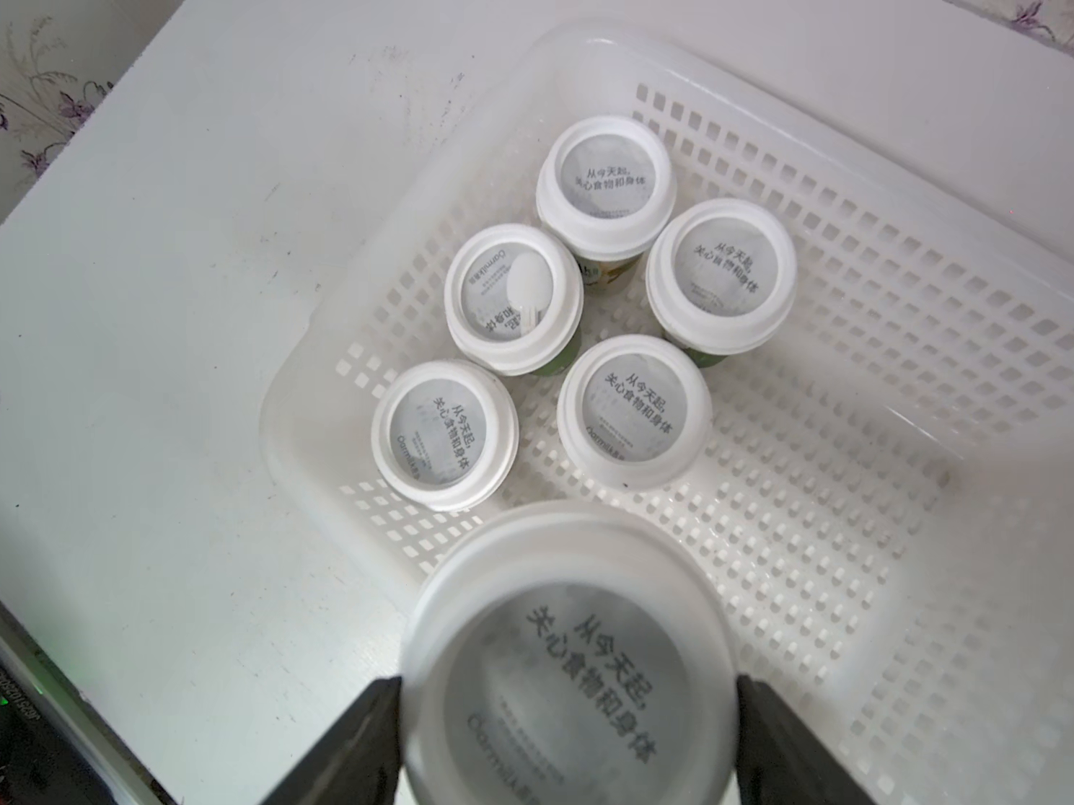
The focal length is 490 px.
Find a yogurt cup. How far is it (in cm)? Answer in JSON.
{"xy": [606, 182], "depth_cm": 24.7}
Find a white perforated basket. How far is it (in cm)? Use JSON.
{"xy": [956, 506], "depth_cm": 27.4}
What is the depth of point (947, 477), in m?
0.280
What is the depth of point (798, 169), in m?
0.230
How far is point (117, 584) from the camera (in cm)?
32.8
